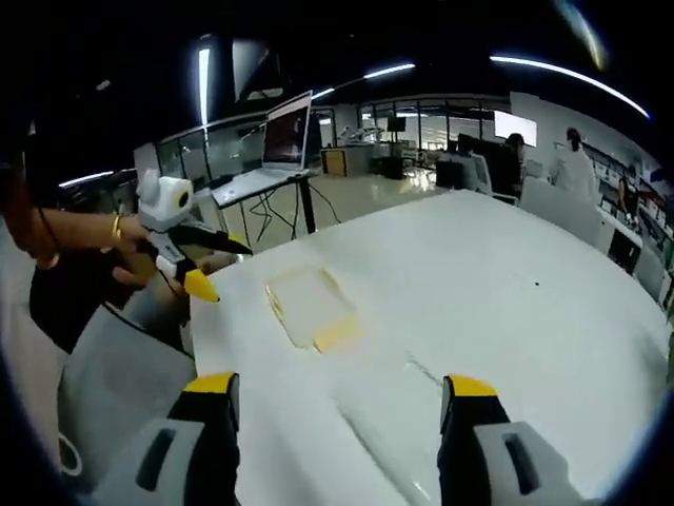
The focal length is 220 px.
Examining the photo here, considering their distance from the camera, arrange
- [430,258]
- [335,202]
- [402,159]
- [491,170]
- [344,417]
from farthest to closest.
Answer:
[402,159] > [335,202] > [491,170] > [430,258] > [344,417]

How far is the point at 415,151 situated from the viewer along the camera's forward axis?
4.205 m

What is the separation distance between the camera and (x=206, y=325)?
1.071 ft

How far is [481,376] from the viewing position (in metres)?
0.211

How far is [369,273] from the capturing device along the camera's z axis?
412 millimetres

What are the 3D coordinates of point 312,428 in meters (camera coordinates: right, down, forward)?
(-0.028, 0.166, 0.190)

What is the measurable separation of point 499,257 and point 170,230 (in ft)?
2.078

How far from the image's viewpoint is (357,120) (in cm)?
478.9

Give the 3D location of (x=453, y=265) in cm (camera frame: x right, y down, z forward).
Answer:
(23.2, -1.2, 40.9)

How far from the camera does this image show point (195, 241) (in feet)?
0.948

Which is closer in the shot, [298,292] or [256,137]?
[298,292]

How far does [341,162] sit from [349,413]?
480.3 centimetres

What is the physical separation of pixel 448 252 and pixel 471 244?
0.293 ft

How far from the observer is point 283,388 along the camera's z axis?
233mm

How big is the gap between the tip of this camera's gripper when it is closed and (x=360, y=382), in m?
0.131

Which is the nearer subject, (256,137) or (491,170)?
(491,170)

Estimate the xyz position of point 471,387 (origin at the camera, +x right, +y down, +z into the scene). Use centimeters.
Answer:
(6.1, 5.4, 7.9)

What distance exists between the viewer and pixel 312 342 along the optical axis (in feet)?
0.954

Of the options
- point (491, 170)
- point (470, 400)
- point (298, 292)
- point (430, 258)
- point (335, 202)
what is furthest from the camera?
point (335, 202)

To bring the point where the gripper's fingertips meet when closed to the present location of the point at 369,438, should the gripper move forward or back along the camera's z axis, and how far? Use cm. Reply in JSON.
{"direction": "forward", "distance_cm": 5.0}

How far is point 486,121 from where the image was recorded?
10.017ft

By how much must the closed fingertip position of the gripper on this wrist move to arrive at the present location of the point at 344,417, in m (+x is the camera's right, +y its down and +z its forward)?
(-0.005, 0.101, 0.072)

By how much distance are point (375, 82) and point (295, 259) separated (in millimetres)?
5575

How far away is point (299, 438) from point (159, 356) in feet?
0.712

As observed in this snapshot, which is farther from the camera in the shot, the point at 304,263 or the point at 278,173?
the point at 278,173

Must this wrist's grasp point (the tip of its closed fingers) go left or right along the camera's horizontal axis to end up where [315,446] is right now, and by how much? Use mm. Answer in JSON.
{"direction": "left", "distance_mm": 35}

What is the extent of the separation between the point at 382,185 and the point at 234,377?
163.80 inches
